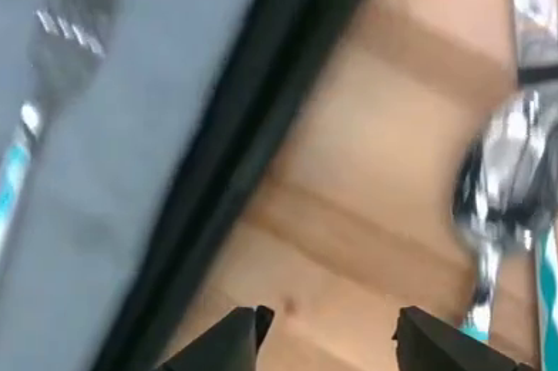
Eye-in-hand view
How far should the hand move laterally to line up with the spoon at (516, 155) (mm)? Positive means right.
+73
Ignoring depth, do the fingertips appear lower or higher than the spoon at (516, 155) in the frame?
lower
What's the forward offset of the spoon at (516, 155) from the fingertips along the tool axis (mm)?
78
